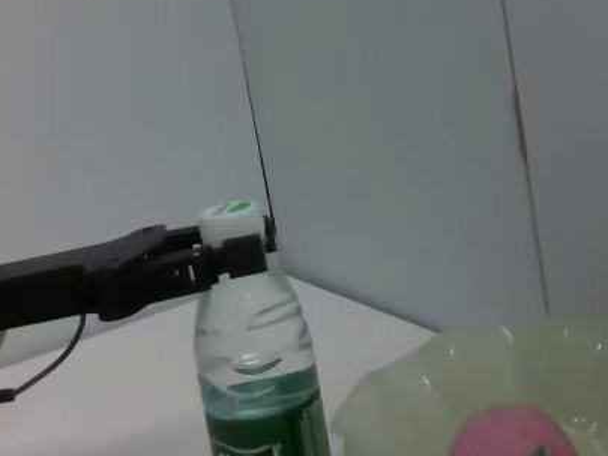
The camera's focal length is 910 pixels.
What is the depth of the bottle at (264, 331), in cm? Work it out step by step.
Actual span: about 5.7 cm
Edges: (195, 342), (306, 325)
Span in the image = sqrt((306 - 195)^2 + (342 - 325)^2) = 112 px
Distance = focal length * actual span / span in the image = 910 * 5.7 / 112 = 46.3 cm
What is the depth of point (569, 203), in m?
0.580
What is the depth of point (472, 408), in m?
0.556
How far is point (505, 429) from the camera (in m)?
0.461
